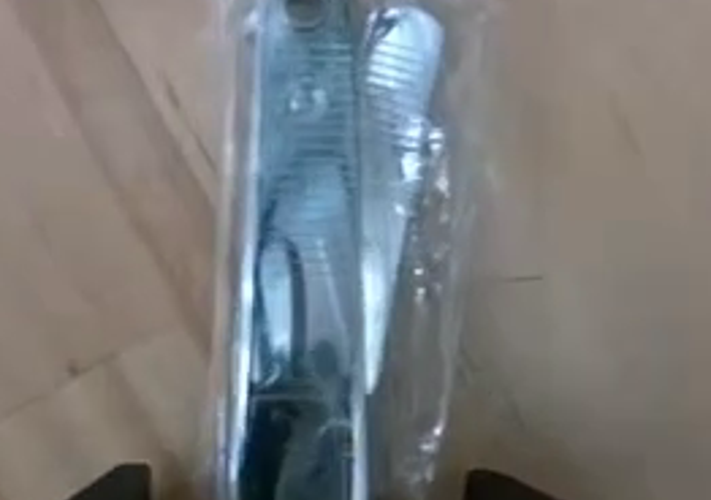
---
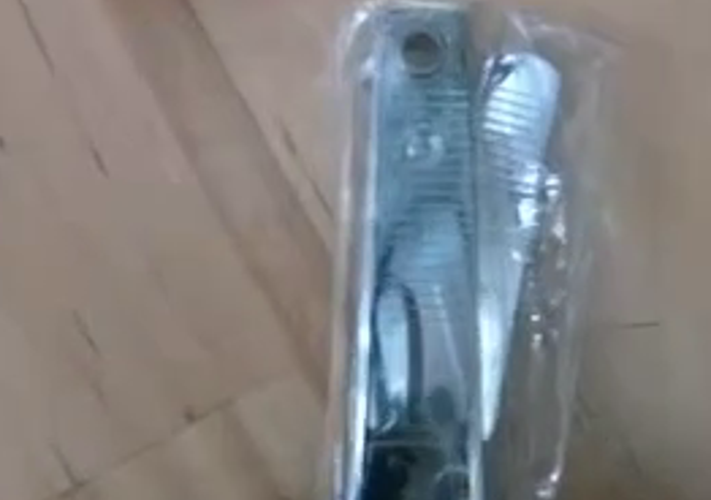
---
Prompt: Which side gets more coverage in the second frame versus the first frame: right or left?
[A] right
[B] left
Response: B

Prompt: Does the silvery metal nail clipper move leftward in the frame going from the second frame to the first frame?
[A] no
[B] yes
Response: B

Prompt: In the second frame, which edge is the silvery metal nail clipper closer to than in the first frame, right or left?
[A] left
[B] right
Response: B

